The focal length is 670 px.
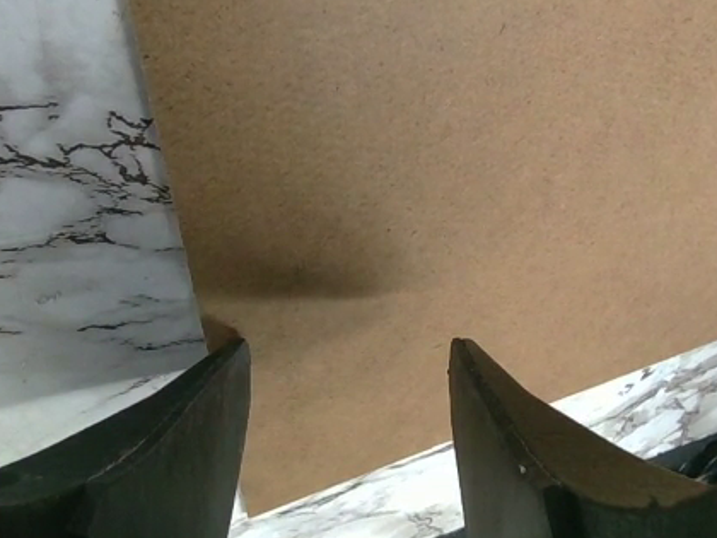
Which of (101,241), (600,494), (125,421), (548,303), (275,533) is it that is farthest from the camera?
(275,533)

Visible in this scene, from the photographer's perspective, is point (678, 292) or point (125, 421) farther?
point (678, 292)

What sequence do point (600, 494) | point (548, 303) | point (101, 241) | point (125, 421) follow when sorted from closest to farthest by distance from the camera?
point (600, 494), point (125, 421), point (101, 241), point (548, 303)

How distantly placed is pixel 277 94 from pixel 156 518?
0.07 meters

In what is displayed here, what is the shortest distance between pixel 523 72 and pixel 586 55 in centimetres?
1.6

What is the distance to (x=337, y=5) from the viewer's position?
108mm

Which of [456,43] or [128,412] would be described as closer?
[128,412]

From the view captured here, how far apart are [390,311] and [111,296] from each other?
67mm

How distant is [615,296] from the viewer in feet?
0.69

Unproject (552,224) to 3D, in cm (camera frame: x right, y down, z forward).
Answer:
(5.0, -1.1, 17.0)

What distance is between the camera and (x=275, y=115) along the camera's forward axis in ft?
0.38

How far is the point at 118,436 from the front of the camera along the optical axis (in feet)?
0.30

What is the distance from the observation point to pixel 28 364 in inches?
5.07

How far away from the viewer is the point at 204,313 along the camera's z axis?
0.14 m

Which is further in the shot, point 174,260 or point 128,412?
point 174,260

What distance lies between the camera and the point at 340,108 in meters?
0.12

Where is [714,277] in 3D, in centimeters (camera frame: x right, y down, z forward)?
(12.4, 0.3, 22.9)

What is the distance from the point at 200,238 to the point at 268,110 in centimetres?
2.8

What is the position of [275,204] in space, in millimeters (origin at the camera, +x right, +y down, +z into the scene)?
(-16, -12, 129)

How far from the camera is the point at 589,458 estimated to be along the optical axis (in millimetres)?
81

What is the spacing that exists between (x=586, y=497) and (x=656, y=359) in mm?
221

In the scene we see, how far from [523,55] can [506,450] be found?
3.17 inches

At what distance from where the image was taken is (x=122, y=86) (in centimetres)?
10.1
